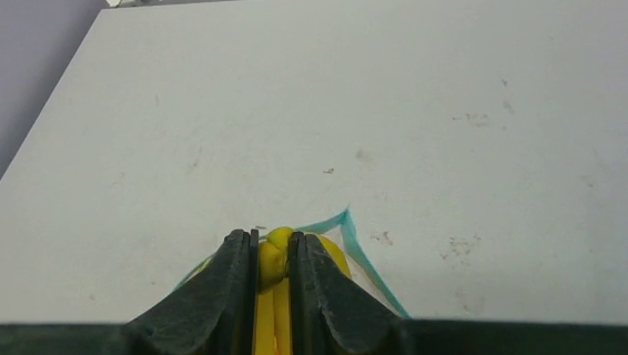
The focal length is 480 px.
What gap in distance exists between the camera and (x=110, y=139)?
610 millimetres

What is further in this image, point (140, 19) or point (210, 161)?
point (140, 19)

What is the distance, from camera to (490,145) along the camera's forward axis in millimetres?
484

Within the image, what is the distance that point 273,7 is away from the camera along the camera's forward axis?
2.226ft

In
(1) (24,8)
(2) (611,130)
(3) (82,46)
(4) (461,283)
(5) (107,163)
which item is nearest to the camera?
(4) (461,283)

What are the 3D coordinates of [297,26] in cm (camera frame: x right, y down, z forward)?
(-2.3, -20.2, 64.6)

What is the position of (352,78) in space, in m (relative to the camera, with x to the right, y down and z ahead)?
(0.044, -0.117, 0.572)

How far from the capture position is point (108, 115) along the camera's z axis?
63.4 centimetres

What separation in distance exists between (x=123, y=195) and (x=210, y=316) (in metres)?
0.518

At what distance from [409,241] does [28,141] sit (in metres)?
0.534

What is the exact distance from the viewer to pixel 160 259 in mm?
498

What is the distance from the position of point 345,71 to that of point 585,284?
333mm

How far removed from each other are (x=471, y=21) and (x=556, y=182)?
0.231 meters

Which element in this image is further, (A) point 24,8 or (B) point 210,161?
(A) point 24,8

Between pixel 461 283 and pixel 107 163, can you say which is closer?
pixel 461 283

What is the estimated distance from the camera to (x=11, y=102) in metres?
0.650

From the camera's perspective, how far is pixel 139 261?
50.1 centimetres

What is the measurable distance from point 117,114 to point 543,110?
511 mm

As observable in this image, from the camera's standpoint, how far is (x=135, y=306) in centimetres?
47.4

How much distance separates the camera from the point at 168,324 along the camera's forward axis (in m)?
0.075

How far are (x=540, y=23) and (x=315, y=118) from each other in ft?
0.891

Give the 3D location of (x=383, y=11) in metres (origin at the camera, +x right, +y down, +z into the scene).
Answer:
(0.087, -0.211, 0.622)

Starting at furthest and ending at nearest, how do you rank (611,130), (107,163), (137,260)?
(107,163) > (137,260) > (611,130)
